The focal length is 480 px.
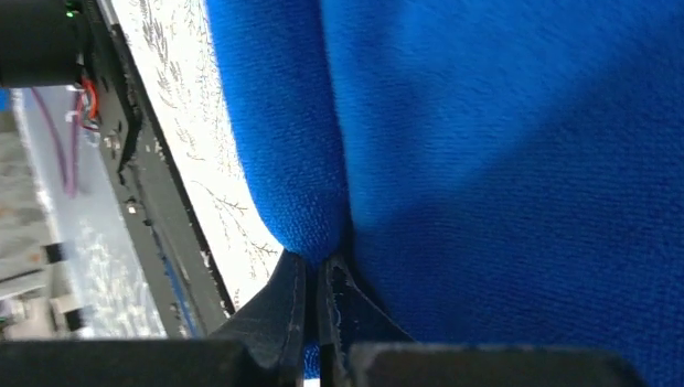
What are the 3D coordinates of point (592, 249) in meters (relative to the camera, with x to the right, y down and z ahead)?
(0.050, 0.011, 0.098)

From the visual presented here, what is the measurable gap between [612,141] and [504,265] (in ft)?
0.12

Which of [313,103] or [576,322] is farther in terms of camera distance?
[313,103]

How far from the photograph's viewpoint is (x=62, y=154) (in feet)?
1.78

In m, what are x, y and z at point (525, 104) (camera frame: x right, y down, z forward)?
(0.038, -0.019, 0.102)

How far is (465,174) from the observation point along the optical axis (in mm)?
114

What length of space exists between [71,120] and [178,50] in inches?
10.15

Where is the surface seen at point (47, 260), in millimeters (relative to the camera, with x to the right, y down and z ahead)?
(-445, 102, 696)

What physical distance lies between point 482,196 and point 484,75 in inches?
1.07

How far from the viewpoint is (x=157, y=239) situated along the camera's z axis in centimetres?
32.2

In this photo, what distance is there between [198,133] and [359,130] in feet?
0.46

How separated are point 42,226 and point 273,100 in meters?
2.16

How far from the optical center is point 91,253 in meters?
0.52

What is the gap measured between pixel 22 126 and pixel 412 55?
88.5 centimetres

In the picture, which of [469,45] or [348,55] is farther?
[348,55]

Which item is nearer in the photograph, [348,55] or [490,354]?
[490,354]

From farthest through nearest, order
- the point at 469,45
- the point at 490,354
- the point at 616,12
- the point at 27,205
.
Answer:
the point at 27,205
the point at 469,45
the point at 616,12
the point at 490,354

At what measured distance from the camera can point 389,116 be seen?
0.12 m

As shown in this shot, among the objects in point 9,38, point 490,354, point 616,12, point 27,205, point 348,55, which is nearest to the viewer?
point 490,354

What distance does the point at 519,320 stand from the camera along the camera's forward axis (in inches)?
4.36

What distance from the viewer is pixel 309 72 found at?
0.425 ft

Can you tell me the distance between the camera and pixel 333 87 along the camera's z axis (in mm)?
133

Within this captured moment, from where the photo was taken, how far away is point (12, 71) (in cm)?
30.9
